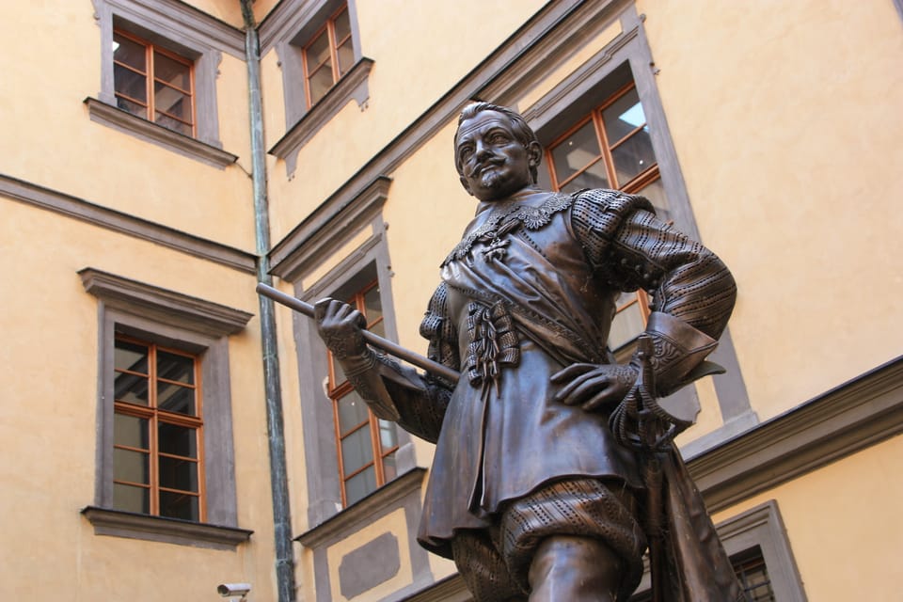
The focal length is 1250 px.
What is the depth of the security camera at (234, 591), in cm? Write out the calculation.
Endpoints: (216, 589), (251, 589)
Physical span ≈ 24.0 cm
Span in the image = 251 - 216 = 35 px
Depth = focal length * physical span / span in the image = 1250 * 24.0 / 35 = 857.1 cm
